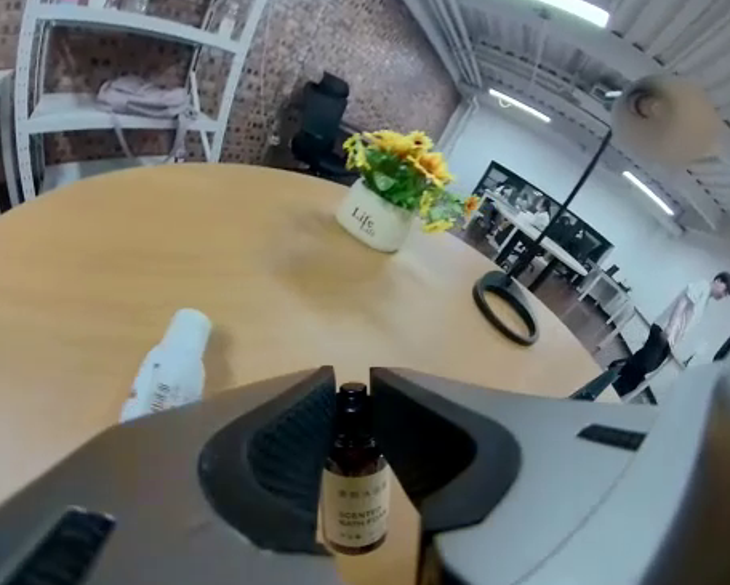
> What's nearer the camera in this picture, the white bottle seen at <167, 364> or the spot at <140, 212>?
The white bottle seen at <167, 364> is closest.
> Measure the straight-line distance from the spot at <447, 56> to the spot at <140, 212>. I need it in cm.
roughly 489.1 centimetres
> Would you say the spot at <447, 56> or the spot at <372, 61> is farther from the camera?
The farther one is the spot at <447, 56>.
> closer to camera: the spot at <284, 363> or the spot at <370, 125>?
The spot at <284, 363> sits closer.
> The spot at <423, 63> is how far from the white bottle seen at <167, 364>? I need it in cm.
I'd say 435.2 centimetres.
> does the spot at <138, 223> exceed 9.7 centimetres in distance from the camera
yes
> The spot at <284, 363> from the spot at <370, 125>, distance? I need it in cm.
I get 354.4 centimetres.
> Camera-to-spot at <423, 63> range? I need it in cm.
Somewhere near 259.0 centimetres.
